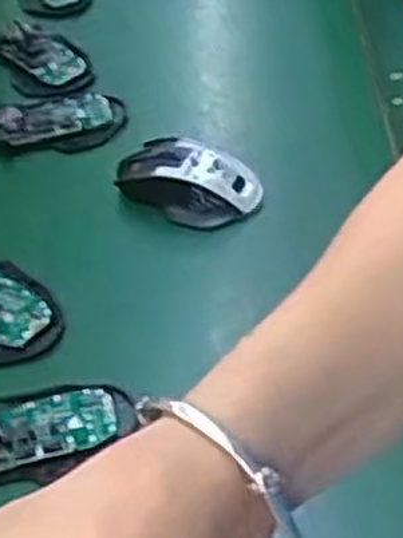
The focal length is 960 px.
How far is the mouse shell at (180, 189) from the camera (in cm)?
76.1
